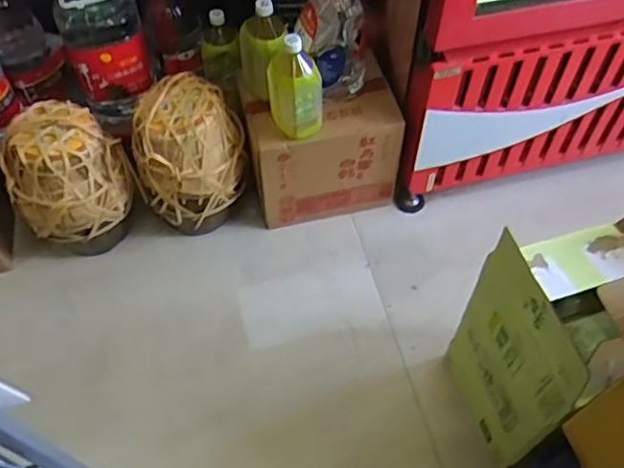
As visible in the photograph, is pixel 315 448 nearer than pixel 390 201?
Yes

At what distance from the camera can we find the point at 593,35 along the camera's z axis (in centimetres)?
106.9

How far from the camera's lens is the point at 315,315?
123.0 cm

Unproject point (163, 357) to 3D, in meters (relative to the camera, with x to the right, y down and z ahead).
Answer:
(-0.282, 0.234, 1.156)

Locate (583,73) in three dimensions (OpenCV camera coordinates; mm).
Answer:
(517, -306, 1145)

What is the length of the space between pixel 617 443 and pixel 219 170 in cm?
81.1

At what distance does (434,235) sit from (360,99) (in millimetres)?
348

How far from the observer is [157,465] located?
106.1 cm

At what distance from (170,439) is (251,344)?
223mm

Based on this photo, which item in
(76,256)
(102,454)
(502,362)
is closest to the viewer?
(502,362)

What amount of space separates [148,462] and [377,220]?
68.4cm

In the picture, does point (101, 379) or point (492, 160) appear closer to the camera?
point (101, 379)

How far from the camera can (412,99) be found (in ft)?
3.79

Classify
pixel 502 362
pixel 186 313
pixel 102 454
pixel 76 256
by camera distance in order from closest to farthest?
pixel 502 362 → pixel 102 454 → pixel 186 313 → pixel 76 256

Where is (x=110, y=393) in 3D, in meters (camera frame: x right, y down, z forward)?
(-0.374, 0.296, 1.131)

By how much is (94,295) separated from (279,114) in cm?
54.3

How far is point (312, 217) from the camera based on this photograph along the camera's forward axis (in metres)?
1.34

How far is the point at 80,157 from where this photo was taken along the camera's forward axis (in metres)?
1.09

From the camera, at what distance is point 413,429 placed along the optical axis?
1091 millimetres

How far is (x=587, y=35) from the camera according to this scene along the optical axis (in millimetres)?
1065

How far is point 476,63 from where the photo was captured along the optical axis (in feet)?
3.49

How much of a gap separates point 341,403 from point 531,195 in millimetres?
689

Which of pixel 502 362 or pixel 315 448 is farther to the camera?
pixel 315 448
